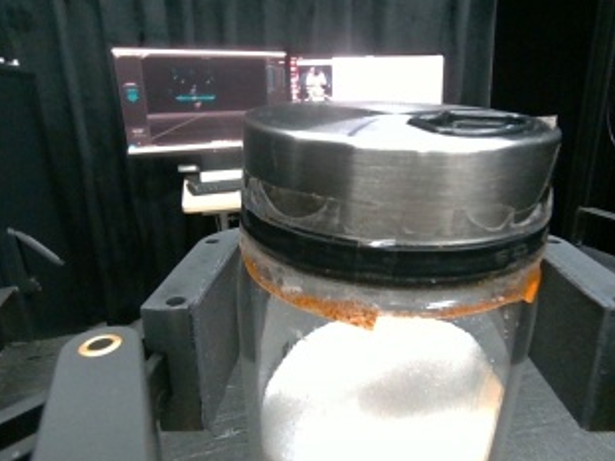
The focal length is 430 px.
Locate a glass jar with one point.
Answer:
(390, 293)

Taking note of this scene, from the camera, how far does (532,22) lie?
124.2 cm

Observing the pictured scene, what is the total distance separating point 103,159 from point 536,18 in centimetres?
176.1

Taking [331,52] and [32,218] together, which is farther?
[331,52]

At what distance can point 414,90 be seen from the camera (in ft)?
6.254

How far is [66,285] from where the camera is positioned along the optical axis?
1788 mm

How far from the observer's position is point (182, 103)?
1.769m

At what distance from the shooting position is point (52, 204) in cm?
178.4

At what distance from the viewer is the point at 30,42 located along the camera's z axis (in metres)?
1.776

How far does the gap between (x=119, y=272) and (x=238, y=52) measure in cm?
113.9

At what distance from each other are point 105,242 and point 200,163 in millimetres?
584

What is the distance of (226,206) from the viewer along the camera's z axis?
1458mm

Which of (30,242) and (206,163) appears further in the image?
(206,163)

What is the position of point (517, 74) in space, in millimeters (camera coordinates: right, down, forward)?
(662, -494, 1314)

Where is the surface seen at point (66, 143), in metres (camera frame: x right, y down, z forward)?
(-1.014, -0.367, 1.871)

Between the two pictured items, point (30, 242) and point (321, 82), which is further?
point (321, 82)

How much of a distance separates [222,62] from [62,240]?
1.000m

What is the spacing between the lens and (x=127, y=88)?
5.522 feet
